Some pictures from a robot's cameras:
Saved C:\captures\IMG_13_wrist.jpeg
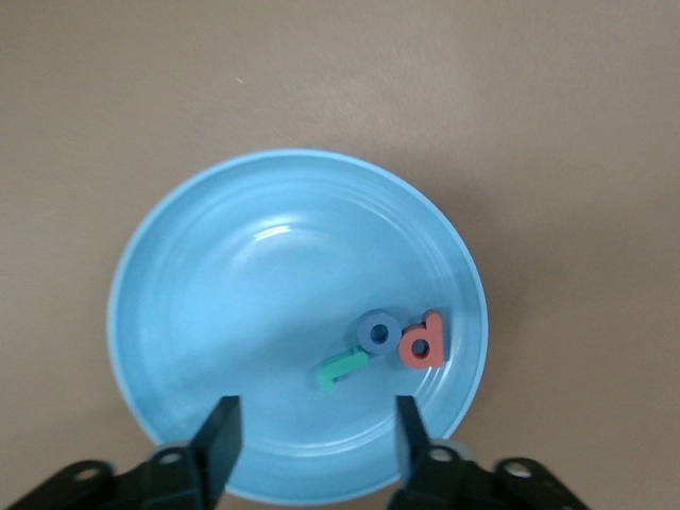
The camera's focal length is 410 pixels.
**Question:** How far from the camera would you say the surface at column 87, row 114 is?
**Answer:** 21.5 cm

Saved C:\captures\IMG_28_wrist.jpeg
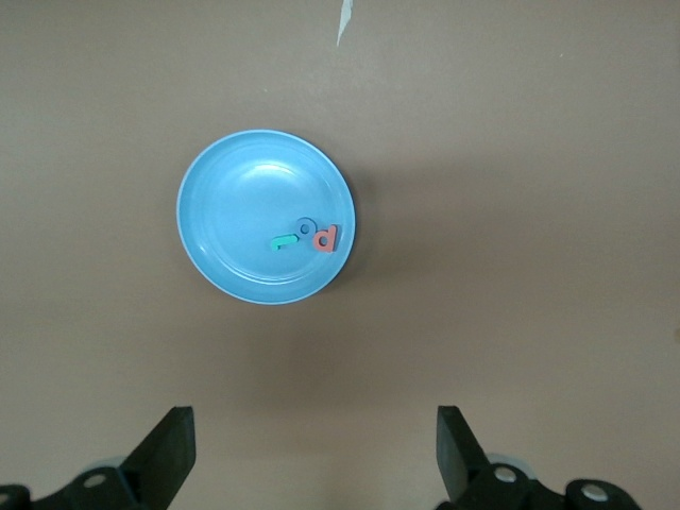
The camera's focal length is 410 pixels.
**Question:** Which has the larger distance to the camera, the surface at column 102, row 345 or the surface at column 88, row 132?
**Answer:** The surface at column 102, row 345

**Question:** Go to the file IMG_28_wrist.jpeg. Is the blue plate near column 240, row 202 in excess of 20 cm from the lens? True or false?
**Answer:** True

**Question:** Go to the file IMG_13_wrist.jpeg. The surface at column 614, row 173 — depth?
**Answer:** 22.5 cm

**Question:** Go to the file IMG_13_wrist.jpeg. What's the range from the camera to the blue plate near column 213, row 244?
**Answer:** 22.4 cm

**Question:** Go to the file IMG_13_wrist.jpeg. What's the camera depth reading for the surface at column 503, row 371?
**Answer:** 24.7 cm

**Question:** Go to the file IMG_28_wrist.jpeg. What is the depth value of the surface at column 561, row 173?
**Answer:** 45.8 cm

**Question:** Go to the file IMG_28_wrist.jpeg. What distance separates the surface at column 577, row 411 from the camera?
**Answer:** 55.2 cm

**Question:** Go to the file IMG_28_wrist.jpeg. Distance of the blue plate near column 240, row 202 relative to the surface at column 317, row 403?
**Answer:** 28.5 cm

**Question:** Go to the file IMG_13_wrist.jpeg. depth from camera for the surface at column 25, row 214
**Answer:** 22.4 cm

